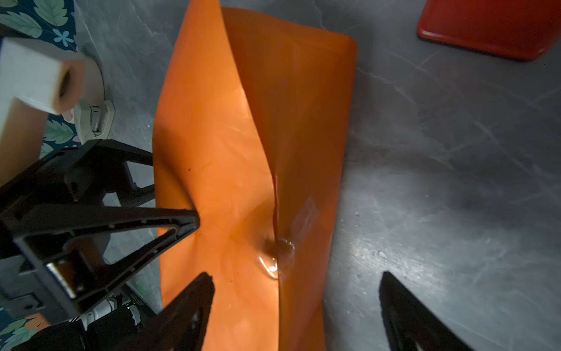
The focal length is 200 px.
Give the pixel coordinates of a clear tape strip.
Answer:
(306, 212)

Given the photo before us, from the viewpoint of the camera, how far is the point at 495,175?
115mm

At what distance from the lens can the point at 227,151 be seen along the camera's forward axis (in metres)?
0.103

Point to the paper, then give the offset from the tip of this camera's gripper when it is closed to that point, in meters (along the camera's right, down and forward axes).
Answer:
[242, 152], offset (-0.024, -0.059, 0.003)

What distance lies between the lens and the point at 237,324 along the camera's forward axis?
0.125m

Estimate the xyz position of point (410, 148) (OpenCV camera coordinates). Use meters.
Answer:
(0.084, -0.015, 0.136)

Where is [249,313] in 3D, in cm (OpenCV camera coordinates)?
(-2.4, 8.1, 11.9)

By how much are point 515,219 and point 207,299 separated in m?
0.175

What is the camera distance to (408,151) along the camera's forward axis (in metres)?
0.136

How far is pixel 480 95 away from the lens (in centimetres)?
11.5

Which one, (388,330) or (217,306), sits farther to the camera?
(217,306)

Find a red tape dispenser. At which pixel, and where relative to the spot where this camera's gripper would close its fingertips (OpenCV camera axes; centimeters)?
(485,27), offset (10.4, -12.2, 0.9)

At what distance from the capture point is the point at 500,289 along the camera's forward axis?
0.119 m

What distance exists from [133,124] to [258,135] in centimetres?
36.9

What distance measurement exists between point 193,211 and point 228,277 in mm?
51

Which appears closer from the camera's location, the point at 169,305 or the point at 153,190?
the point at 169,305

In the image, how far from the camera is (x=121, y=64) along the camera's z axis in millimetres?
345

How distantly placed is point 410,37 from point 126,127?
0.444 meters

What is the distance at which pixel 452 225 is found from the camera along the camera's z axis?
0.420 feet

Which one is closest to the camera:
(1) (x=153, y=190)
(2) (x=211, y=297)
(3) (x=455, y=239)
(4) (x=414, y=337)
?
(4) (x=414, y=337)
